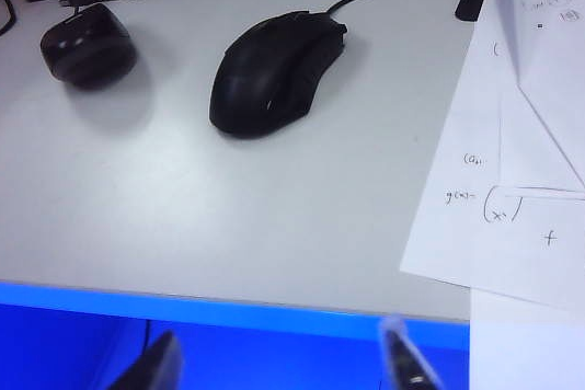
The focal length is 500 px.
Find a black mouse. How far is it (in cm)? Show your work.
Location: (273, 67)
Edge pixels: (229, 47), (314, 94)
Apparent size = sqrt((314 - 229)**2 + (94 - 47)**2) = 97 px
Physical size ~ 6.1 cm
Distance = focal length * physical size / apparent size = 500 * 6.1 / 97 = 31.4 cm
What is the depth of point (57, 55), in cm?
34.1
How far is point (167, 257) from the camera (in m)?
0.248
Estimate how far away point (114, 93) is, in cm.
36.2
